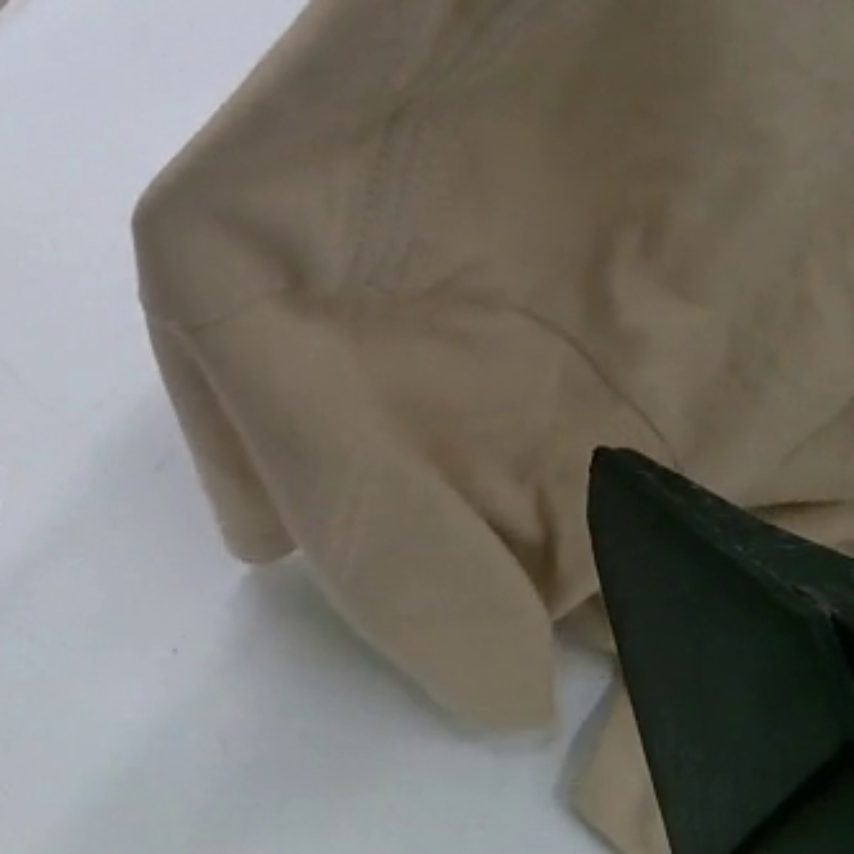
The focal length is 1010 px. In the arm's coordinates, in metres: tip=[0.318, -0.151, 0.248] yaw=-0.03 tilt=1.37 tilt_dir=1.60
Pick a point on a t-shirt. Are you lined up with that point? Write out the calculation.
T-shirt: pixel (636, 214)
Where the gripper would land if it went straight down: (479, 679)
Gap right in the picture ≈ 0.061 m
Gap up in the picture ≈ 0.091 m
Picture right, in the arm's axes = (cos(yaw), sin(yaw)) = (cos(-0.03), sin(-0.03)) = (1.000, -0.030)
Picture up, in the arm's axes = (-sin(yaw), cos(yaw)) = (0.030, 1.000)
Move = gap right × picture right + gap up × picture up = 0.061 × (1.000, -0.030) + 0.091 × (0.030, 1.000) = (0.064, 0.089) m
Target = tip + move = (0.318, -0.151) + (0.064, 0.089) = (0.382, -0.062) m
Length of the move = √(0.064² + 0.089²) = 0.110 m
Lined up (within 0.02 m)? 0.110 ≥ 0.02, so no
